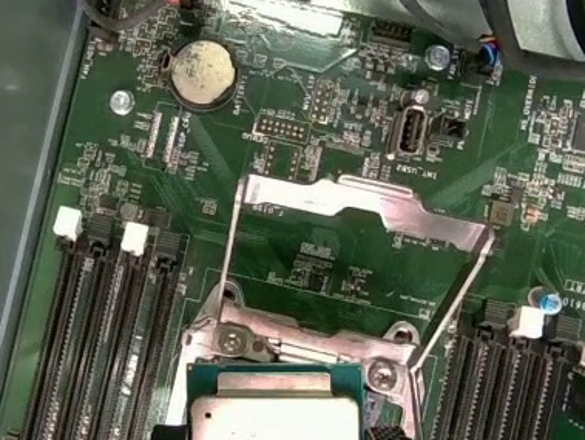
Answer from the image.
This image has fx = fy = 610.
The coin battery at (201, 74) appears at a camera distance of 18.6 centimeters.
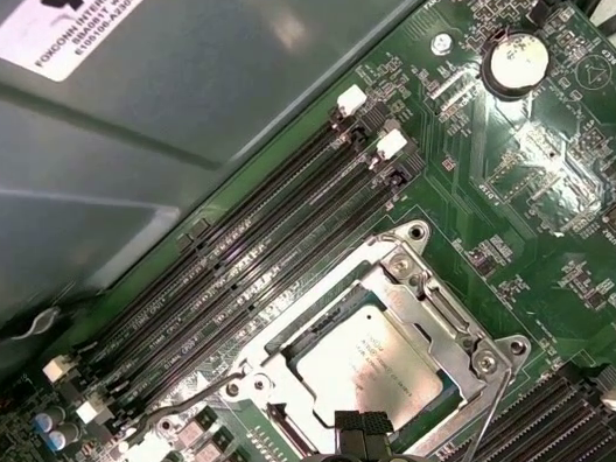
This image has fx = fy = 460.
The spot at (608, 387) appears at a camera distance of 14.4 centimeters.
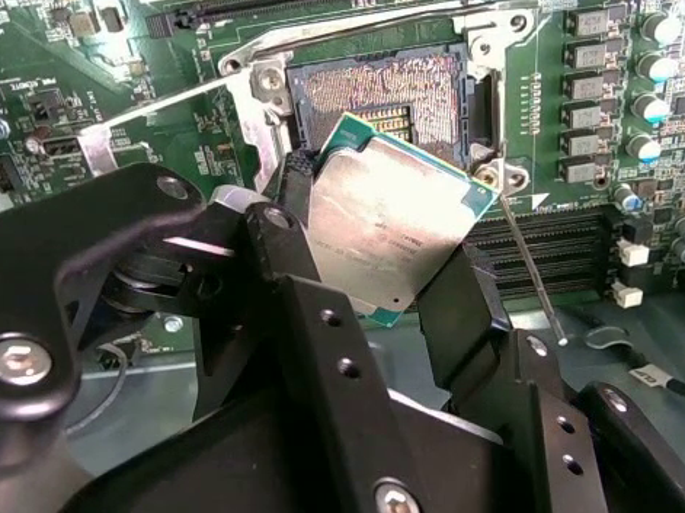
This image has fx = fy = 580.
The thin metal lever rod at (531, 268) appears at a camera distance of 22.5 centimeters.
